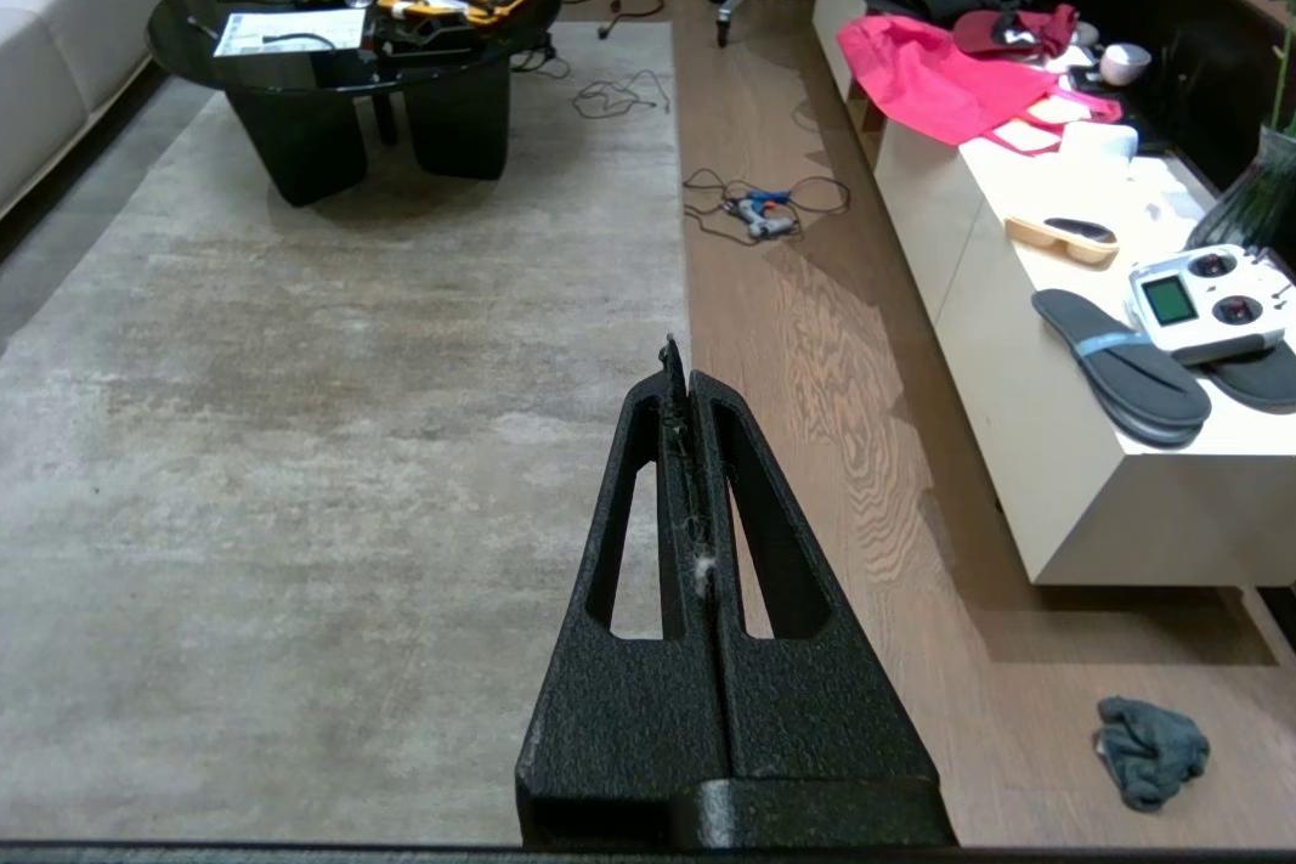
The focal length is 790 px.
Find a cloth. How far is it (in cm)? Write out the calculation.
Location: (1153, 749)
Edges: (1106, 768), (1193, 718)
Span in pixels = √((1193 - 1106)² + (768 - 718)²) = 100 px
Physical span ≈ 13.1 cm
Depth = focal length · physical span / span in pixels = 790 · 13.1 / 100 = 103.5 cm
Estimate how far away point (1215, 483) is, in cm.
96.5
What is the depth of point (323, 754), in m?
1.08
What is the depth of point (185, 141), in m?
2.18
